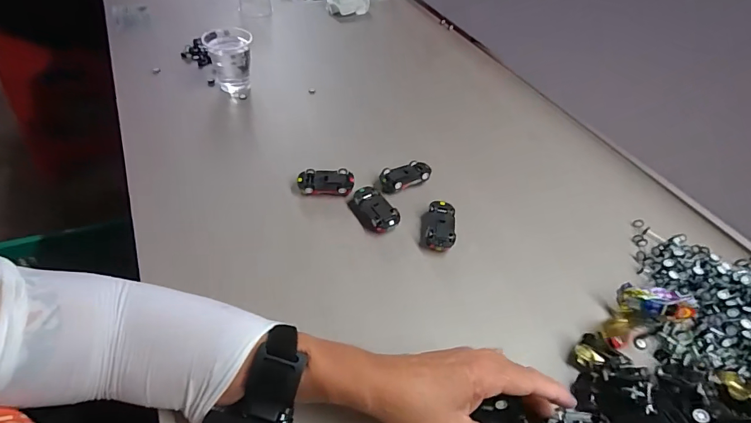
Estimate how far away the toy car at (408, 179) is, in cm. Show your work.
Opposite edges: (379, 184), (431, 169)
True size ≈ 6.6 cm
Size in pixels = √((431 − 379)² + (184 − 169)²) = 54 px
Focal length ≈ 420 px
Depth = focal length × true size ÷ size in pixels = 420 × 6.6 ÷ 54 = 51.3 cm
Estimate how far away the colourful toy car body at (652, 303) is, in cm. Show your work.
Opposite edges: (616, 297), (697, 309)
True size ≈ 7.8 cm
Size in pixels = √((697 − 616)² + (309 − 297)²) = 82 px
Depth = focal length × true size ÷ size in pixels = 420 × 7.8 ÷ 82 = 40.0 cm
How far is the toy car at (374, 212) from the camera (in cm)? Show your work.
Opposite edges: (354, 192), (391, 229)
True size ≈ 5.9 cm
Size in pixels = √((391 − 354)² + (229 − 192)²) = 52 px
Depth = focal length × true size ÷ size in pixels = 420 × 5.9 ÷ 52 = 47.7 cm
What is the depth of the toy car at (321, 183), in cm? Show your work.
Opposite edges: (296, 182), (354, 182)
True size ≈ 6.9 cm
Size in pixels = 354 − 296 = 58 px
Depth = focal length × true size ÷ size in pixels = 420 × 6.9 ÷ 58 = 50.0 cm
